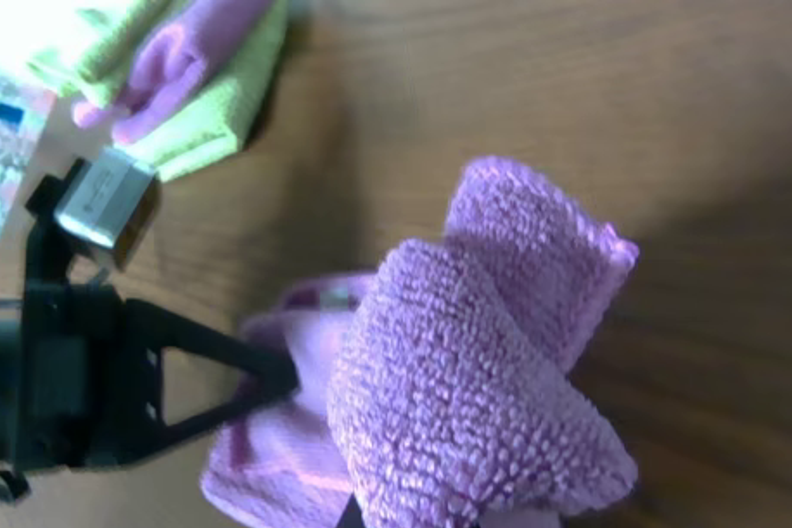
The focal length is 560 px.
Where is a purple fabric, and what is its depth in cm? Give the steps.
Location: (192, 44)
Endpoints: (151, 37), (199, 89)
Span in the image = sqrt((199 - 151)^2 + (89 - 37)^2) = 71 px
Physical span: about 4.2 cm
Distance = focal length * physical span / span in the image = 560 * 4.2 / 71 = 33.1 cm
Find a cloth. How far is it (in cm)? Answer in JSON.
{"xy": [543, 260], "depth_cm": 10.1}
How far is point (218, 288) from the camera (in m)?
0.34
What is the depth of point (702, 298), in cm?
16.3
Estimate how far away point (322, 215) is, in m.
0.29
